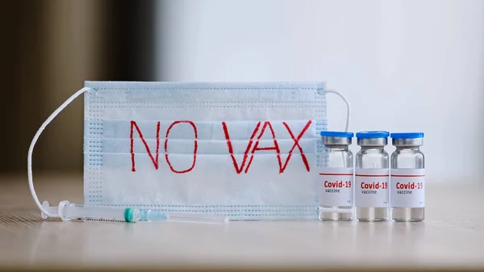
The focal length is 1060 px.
Where along the depth axis is the syringe barrel, counting from the camera?
[1] 73.3 cm
[2] 44.1 cm
[1]

What distance is there between the plastic syringe located at column 131, row 214 and the blue vial cap located at column 373, row 135?
[1] 10.9 cm
[2] 17.5 cm
[2]

How far into the scene is the blue vial cap located at column 373, row 135, counting from the camera?
[1] 117.5 cm
[2] 72.4 cm
[2]

